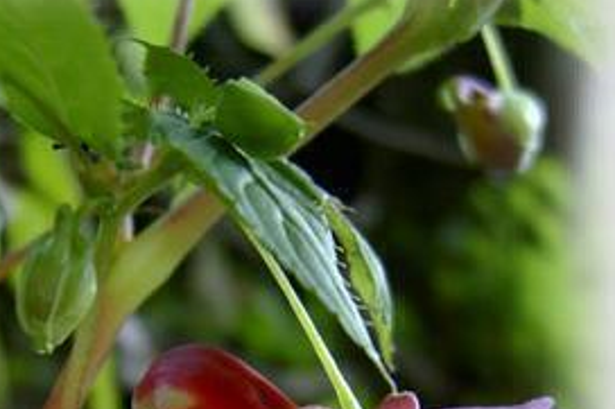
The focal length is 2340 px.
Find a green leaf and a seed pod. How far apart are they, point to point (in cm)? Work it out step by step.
Green leaf: at (274, 215), depth ≈ 17.3 cm
Seed pod: at (57, 281), depth ≈ 18.8 cm
Gap across the image ≈ 1.7 cm
Depth gap = 18.8 - 17.3 = 1.5 cm
Total distance = √(gap across the image² + depth gap²) = √(1.7² + 1.5²) = 2.3 cm
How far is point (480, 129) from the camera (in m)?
0.248
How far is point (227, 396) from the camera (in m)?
0.199
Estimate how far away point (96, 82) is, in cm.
18.3
